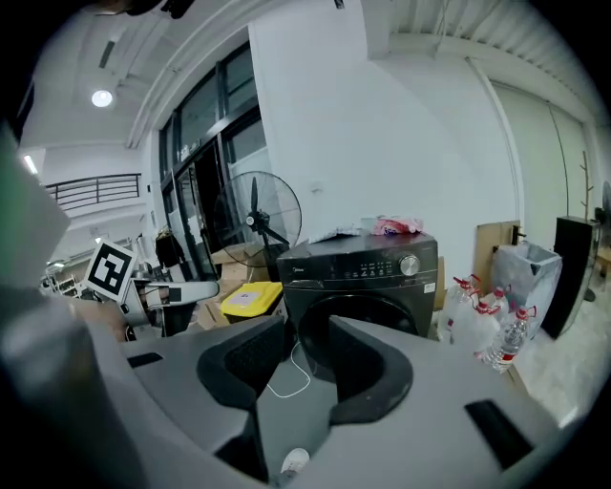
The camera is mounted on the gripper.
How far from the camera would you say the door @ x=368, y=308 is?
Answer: Roughly 448 mm.
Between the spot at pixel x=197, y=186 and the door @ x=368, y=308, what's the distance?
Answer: About 2898 mm, straight-line.
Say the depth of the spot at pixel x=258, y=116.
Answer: Depth: 1459 mm.
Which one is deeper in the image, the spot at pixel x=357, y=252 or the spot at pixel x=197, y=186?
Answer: My answer is the spot at pixel x=197, y=186.
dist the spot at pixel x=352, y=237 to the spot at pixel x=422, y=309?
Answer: 406 mm
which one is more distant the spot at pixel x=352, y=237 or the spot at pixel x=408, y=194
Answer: The spot at pixel x=408, y=194 is the farther one.
